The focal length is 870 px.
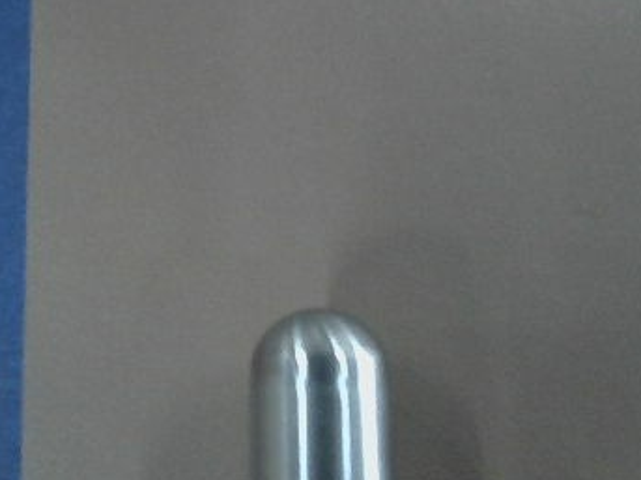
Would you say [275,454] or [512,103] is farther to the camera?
[512,103]

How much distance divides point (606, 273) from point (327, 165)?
0.201ft

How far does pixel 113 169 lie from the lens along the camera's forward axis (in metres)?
0.178

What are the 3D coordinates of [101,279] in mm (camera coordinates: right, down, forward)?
(-45, 8, 177)

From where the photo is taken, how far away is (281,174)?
180 mm

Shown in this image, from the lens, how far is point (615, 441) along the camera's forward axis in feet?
0.597

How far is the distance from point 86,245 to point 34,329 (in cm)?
2.0

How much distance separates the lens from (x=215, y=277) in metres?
0.178

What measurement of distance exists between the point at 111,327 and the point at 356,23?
0.081 metres

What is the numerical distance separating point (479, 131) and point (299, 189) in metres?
0.039

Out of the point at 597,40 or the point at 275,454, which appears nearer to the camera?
the point at 275,454

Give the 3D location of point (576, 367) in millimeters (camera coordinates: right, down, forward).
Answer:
(52, 26, 182)

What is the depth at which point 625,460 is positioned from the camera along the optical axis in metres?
0.182

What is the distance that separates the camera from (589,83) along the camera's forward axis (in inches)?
7.26

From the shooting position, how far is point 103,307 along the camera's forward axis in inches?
6.97

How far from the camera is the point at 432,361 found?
180mm

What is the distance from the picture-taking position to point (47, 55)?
7.04 inches

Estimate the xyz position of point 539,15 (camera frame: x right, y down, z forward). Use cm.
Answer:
(4.6, -4.7, 18.4)

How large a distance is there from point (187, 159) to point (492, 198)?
6.4 centimetres
